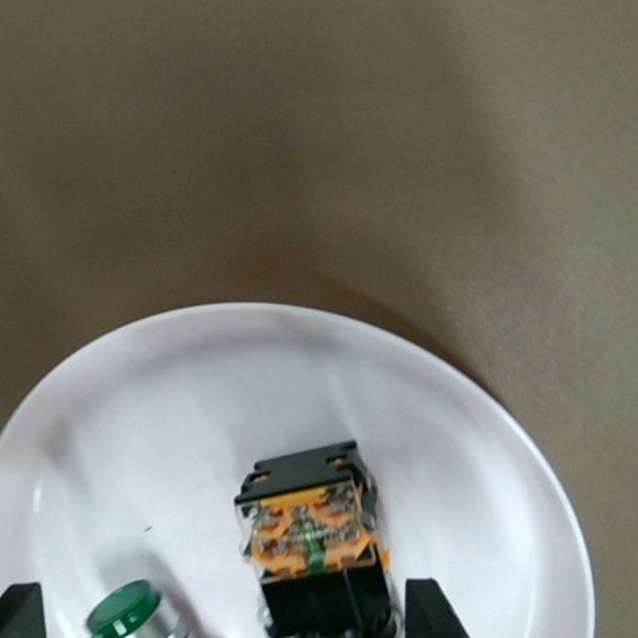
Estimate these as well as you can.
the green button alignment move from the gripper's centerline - Left by 1.2 in, down by 0.5 in
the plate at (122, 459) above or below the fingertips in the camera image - Above
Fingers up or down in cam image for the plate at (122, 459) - Up
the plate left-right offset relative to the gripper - Left by 1.3 in
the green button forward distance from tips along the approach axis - 0.5 in
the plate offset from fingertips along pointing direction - 1.1 in
